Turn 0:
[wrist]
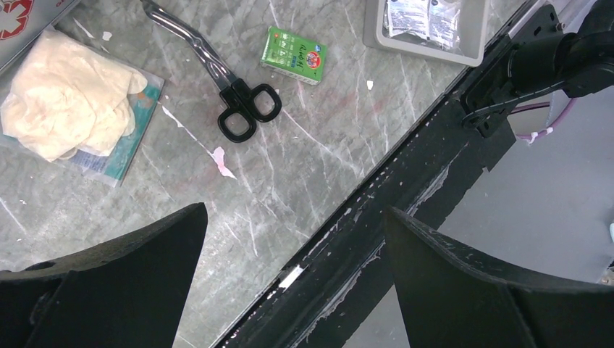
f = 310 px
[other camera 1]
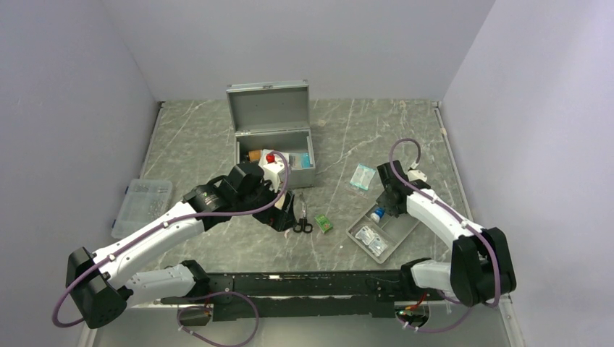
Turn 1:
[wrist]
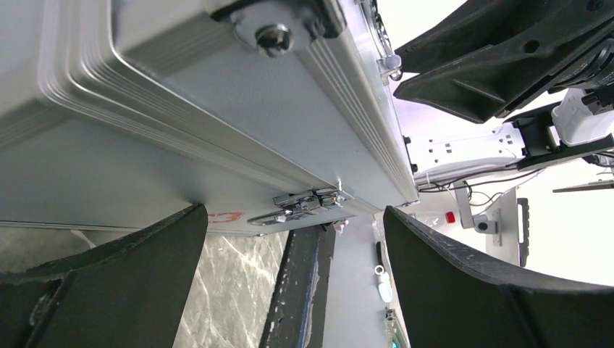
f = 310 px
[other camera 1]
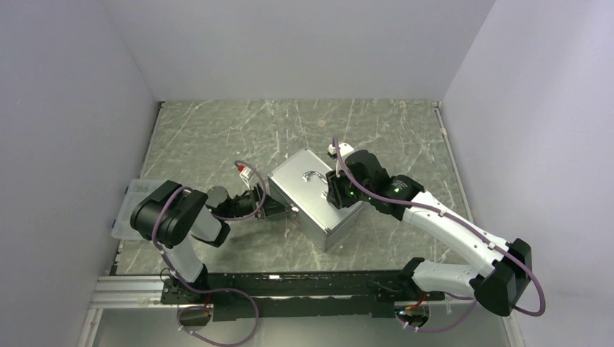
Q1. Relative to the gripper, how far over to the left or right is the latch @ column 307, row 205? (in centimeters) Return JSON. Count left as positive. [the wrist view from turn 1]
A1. {"left_cm": -0.7}

